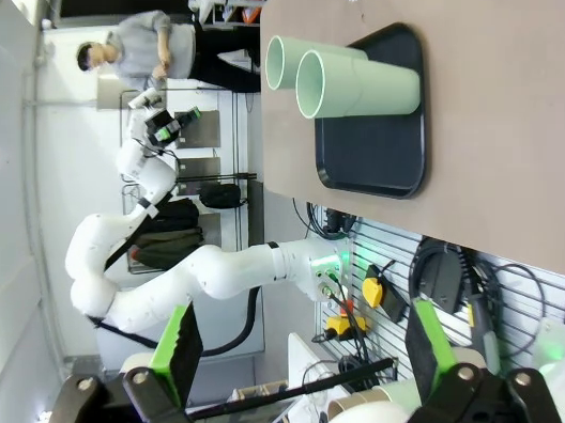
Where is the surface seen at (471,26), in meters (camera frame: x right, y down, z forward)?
(0.228, -0.225, 0.396)

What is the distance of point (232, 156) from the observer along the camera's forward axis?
4379 mm

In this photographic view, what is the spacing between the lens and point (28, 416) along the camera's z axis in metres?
2.889

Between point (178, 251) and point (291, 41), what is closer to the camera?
point (291, 41)

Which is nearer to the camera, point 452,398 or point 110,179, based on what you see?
point 452,398

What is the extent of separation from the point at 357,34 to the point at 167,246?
3.680m

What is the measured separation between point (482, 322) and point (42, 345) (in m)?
4.576

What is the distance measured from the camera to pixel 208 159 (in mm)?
4290

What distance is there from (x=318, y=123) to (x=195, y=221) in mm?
3436

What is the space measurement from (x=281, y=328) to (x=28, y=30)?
4.242m

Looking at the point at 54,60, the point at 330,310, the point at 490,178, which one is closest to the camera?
the point at 490,178

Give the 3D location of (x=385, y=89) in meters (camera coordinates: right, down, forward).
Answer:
(0.133, -0.158, 0.474)

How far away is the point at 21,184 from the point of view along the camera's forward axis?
11.392 ft

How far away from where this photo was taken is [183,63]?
8.384 ft

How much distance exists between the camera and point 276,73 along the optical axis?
594mm

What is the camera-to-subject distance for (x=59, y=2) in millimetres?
3717

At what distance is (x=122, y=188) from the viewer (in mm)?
4099

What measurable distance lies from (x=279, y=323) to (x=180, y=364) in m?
4.062

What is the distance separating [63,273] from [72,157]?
4.424ft

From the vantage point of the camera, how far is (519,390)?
0.084 meters

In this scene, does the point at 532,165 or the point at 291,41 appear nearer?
the point at 532,165

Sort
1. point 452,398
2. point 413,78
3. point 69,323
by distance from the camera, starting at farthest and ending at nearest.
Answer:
point 69,323, point 413,78, point 452,398

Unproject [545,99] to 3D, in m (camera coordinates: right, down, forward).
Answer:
(0.265, -0.113, 0.319)
